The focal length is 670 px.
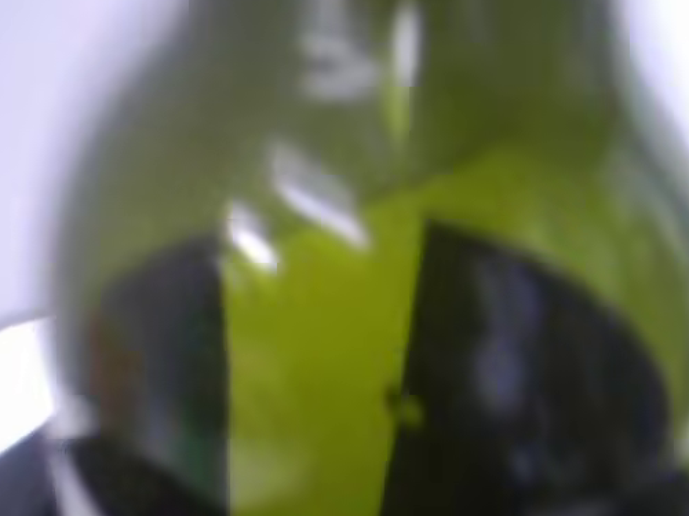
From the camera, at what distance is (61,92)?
0.891ft

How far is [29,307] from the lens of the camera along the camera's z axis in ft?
0.900

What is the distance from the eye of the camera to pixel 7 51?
0.248 metres

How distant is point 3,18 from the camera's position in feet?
0.793

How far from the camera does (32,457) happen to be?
0.083m

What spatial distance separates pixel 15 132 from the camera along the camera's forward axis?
26.6cm

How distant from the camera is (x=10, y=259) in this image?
0.292m

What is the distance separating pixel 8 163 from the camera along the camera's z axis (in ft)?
0.887
